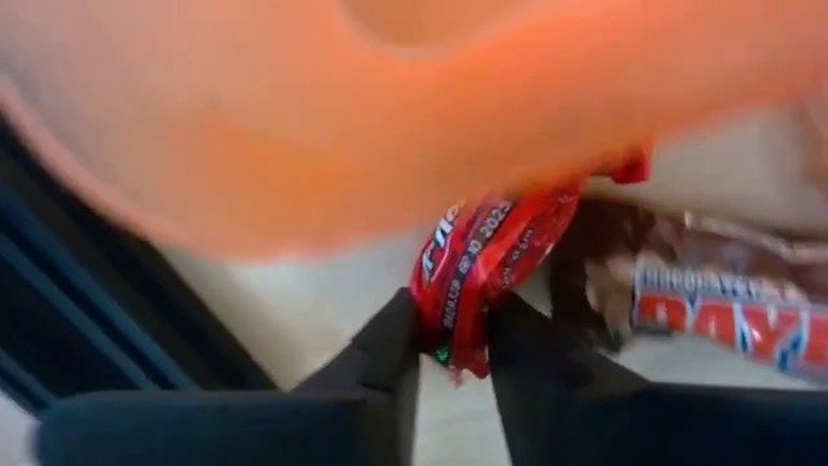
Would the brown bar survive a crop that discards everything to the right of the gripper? no
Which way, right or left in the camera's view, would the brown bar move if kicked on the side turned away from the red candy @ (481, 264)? left
